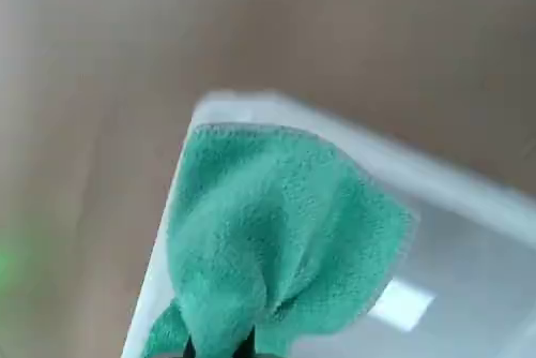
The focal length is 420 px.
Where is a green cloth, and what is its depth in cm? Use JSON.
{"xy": [286, 239], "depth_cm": 16.9}
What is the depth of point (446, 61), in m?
0.250
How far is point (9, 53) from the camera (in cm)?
32.7
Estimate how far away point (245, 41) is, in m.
0.276
